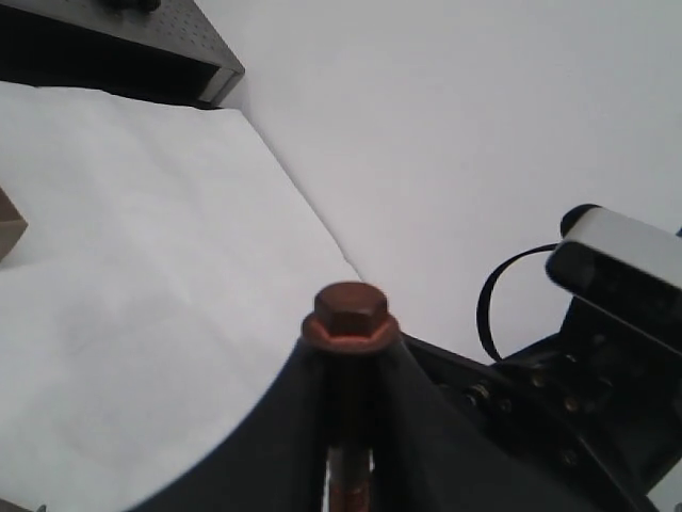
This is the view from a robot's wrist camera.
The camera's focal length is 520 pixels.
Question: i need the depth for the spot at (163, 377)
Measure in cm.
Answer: 43.9

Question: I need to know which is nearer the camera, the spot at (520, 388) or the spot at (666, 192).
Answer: spot at (520, 388)

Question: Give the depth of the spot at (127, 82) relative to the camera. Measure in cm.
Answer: 70.9

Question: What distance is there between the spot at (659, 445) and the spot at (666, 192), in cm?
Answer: 50.1

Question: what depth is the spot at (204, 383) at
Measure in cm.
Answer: 46.4

